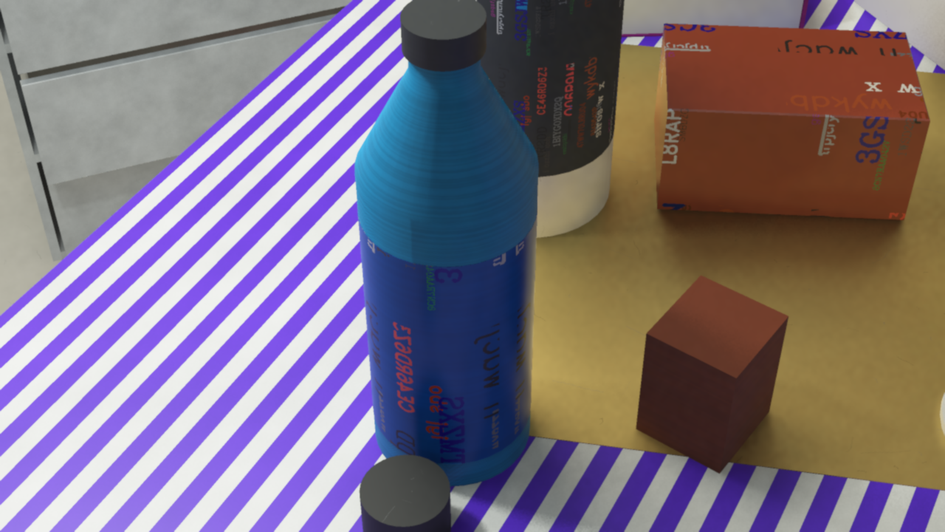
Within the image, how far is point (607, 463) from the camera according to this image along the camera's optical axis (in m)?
0.614

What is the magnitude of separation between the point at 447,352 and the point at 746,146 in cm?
23.7

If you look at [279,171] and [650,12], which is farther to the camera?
[650,12]

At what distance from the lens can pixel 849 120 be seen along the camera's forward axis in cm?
69.4

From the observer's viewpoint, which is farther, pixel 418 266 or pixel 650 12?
pixel 650 12

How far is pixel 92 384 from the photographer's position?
65.1cm

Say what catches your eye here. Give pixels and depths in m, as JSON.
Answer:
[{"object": "cap", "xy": [405, 496], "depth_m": 0.569}, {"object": "block", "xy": [709, 372], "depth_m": 0.577}]

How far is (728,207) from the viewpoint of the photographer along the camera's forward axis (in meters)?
0.736

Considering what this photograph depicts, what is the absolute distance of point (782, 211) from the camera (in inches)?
28.96

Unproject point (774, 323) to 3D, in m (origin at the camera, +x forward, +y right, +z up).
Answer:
(0.592, 0.127, -0.024)

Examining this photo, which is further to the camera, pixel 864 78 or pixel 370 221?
pixel 864 78

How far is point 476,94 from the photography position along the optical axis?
49.8 centimetres

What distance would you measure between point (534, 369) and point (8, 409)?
242mm

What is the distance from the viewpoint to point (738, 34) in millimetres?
747

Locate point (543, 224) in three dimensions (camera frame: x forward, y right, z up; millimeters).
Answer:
(720, 36, 21)

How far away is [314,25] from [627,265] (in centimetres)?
99.1

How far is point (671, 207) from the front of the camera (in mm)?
739

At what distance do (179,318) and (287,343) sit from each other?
0.057 m
